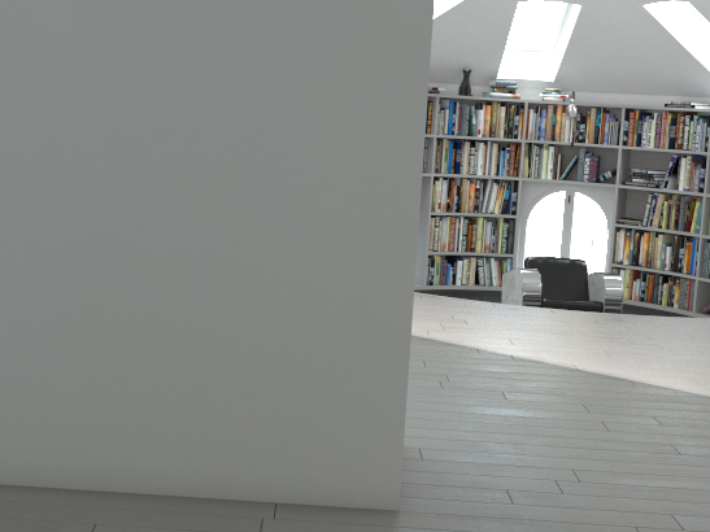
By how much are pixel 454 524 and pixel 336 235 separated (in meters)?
0.90

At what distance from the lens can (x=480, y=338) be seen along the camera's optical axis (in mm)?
6190

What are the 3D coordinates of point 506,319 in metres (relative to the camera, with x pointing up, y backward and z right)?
(-0.31, -6.79, 0.88)

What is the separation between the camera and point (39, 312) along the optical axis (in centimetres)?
335

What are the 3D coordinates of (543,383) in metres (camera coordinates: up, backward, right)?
(-0.52, -5.23, 0.84)

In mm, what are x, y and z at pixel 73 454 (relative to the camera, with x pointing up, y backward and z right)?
(-561, -3411, -838)

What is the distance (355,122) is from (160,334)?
2.76 feet

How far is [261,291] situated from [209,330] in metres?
0.19

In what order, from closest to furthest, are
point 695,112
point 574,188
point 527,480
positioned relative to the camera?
point 527,480 → point 695,112 → point 574,188

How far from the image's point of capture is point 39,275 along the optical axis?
334 centimetres

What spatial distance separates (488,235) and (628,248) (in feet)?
4.44

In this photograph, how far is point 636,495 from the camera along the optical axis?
148 inches

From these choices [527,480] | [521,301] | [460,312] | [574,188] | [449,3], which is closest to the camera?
[527,480]

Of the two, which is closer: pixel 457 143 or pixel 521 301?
pixel 521 301

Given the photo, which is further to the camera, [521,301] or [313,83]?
[521,301]

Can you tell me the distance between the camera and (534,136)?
11.4 meters

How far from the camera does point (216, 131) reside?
3.29 meters

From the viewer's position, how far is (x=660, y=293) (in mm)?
11185

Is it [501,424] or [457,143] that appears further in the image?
[457,143]

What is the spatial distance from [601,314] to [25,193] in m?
4.65

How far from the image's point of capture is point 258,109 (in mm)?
3280

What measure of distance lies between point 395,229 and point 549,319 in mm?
3729

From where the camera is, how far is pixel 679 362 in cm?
590
